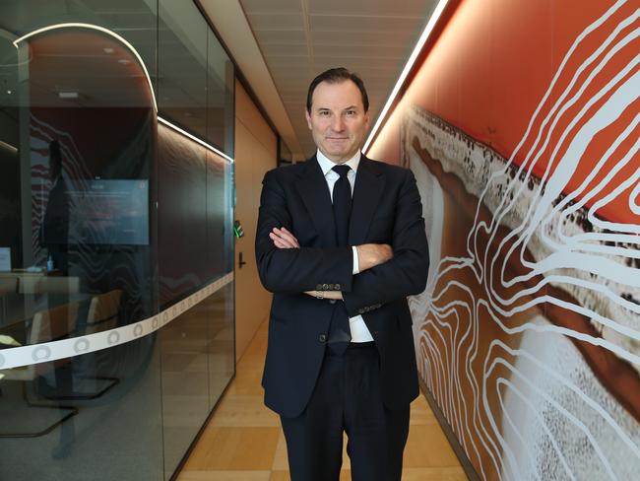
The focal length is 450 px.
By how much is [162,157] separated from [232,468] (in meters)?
2.01

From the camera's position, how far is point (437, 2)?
3.22 metres

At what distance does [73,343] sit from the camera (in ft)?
6.34

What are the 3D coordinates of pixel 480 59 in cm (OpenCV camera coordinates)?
(96, -109, 270)

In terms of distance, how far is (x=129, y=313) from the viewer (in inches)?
88.8

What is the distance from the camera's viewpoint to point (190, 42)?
3121 millimetres

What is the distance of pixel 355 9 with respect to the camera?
335cm

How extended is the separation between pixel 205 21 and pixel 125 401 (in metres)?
2.82

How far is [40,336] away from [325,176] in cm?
132

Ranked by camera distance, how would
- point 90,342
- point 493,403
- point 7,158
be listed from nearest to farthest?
1. point 7,158
2. point 90,342
3. point 493,403

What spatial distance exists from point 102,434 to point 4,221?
1.21 meters

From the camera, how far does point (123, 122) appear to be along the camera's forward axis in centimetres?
225

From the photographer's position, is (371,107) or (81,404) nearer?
(81,404)

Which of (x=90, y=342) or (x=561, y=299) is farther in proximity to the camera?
(x=90, y=342)

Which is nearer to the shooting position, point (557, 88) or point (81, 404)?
point (557, 88)

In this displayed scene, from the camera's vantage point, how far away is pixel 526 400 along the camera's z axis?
2.00 meters

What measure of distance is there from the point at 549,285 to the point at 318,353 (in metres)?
1.00

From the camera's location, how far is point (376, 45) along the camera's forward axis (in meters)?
4.04

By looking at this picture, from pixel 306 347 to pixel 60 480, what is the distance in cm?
152

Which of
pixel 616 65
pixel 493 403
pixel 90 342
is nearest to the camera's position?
pixel 616 65

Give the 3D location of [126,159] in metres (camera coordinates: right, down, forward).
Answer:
(-0.97, -0.41, 2.26)

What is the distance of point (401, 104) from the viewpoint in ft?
16.9

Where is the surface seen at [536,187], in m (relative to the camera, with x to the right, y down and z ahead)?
(0.93, -0.23, 1.92)
